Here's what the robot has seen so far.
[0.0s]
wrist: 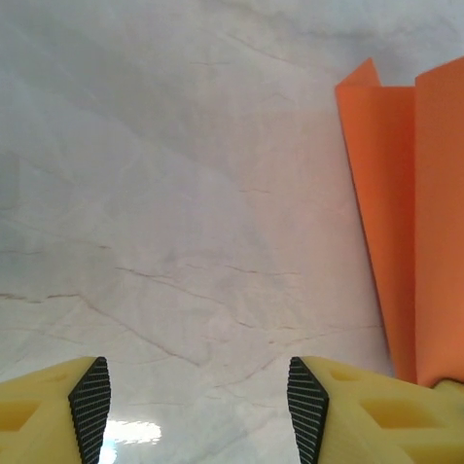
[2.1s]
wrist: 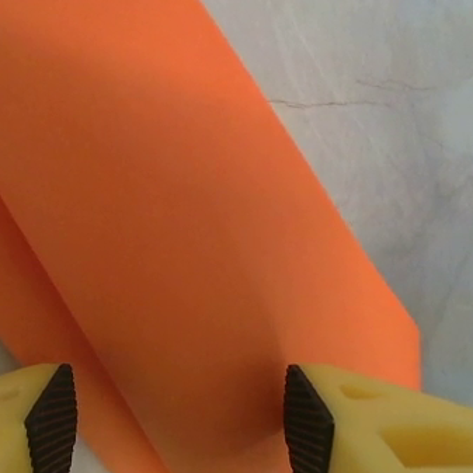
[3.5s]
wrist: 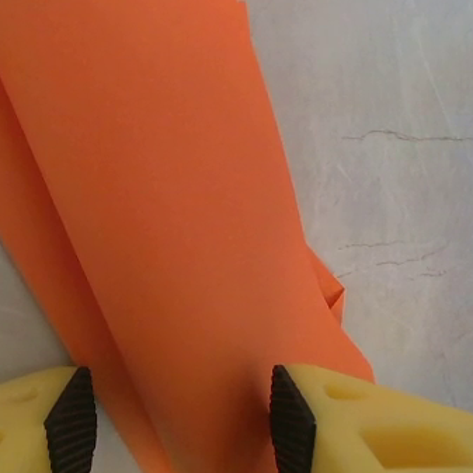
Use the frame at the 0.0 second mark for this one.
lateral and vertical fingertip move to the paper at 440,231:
Right 10 centimeters and up 0 centimeters
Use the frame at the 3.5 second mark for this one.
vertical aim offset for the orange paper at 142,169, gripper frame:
Up 4 centimeters
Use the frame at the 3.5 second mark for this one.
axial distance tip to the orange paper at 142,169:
1 centimeter
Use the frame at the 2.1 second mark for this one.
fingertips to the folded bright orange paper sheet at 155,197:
3 centimeters
